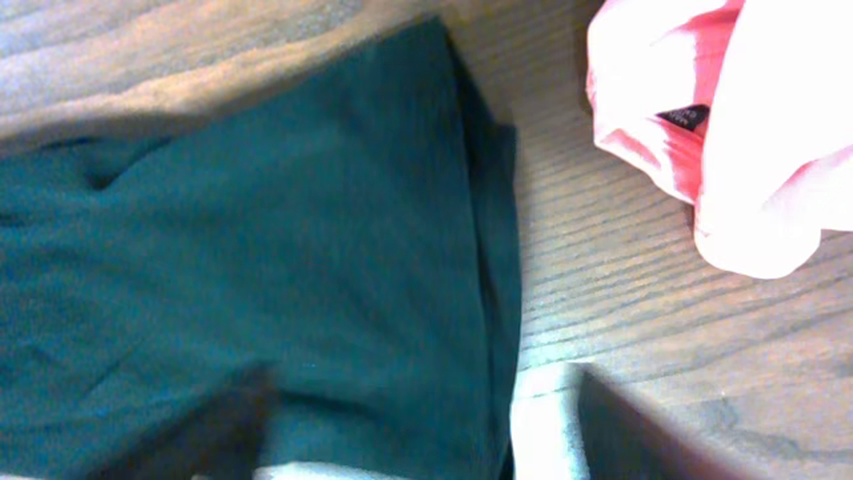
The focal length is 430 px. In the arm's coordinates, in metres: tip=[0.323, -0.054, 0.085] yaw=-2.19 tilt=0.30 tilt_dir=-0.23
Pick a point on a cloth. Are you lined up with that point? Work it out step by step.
Cloth: at (291, 239)
Where the gripper would land: (449, 287)
Offset right in the image ≈ -0.071 m
Offset up in the image ≈ 0.020 m
Image right, in the arm's axes = (cos(yaw), sin(yaw)) = (cos(-2.19), sin(-2.19)) = (-0.580, -0.814)
Image up, in the arm's axes = (-sin(yaw), cos(yaw)) = (0.814, -0.580)
Move = offset right · image right + offset up · image up = -0.071 · (-0.580, -0.814) + 0.020 · (0.814, -0.580) = (0.057, 0.046) m
New position = tip + move = (0.323, -0.054) + (0.057, 0.046) = (0.380, -0.008) m
Distance to move = √(0.057² + 0.046²) = 0.073 m
Lined up (within 0.02 m)? 0.073 ≥ 0.02, so no
